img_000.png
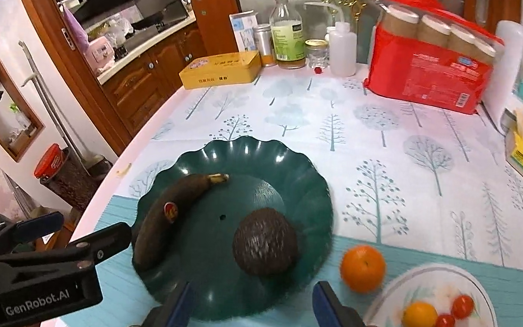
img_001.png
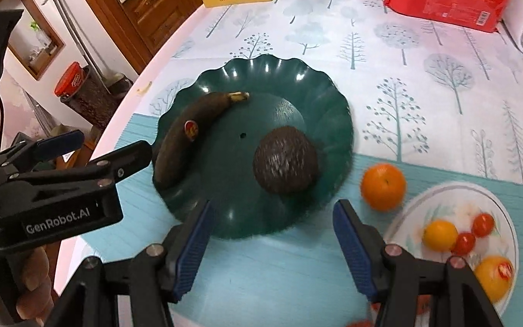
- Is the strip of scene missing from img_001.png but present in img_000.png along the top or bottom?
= top
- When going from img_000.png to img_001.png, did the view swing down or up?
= down
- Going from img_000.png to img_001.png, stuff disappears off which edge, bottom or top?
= top
